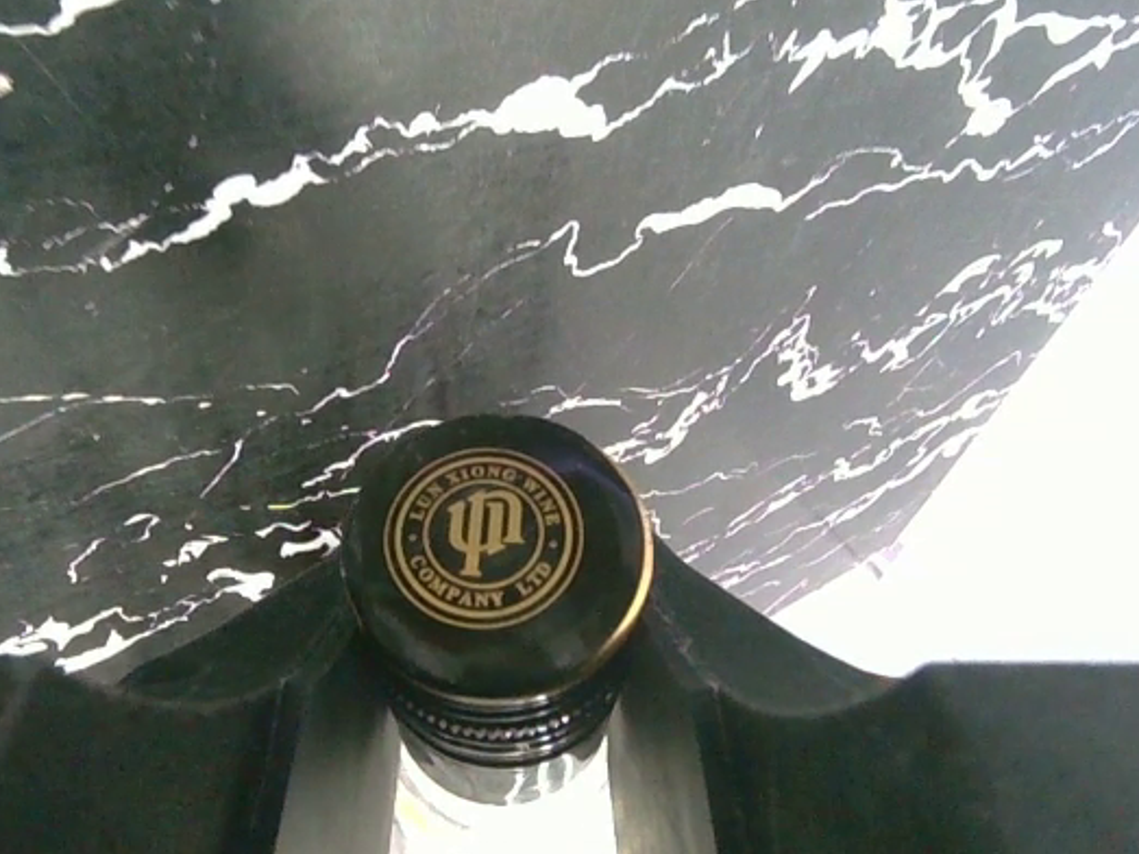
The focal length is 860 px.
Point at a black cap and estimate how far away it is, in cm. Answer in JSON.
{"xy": [497, 552], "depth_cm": 9.6}
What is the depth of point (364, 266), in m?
0.164
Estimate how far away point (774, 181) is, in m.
0.216
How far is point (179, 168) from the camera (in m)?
0.131
